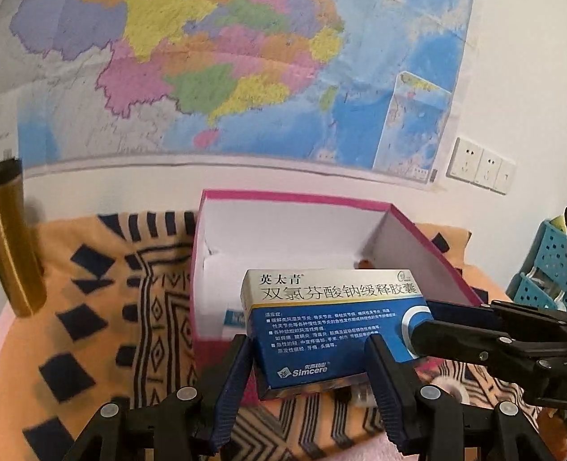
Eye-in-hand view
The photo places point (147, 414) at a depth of 6 centimetres.
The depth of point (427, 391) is 7 centimetres.
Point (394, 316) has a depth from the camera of 13 centimetres.
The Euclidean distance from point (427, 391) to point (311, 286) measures 8 centimetres.
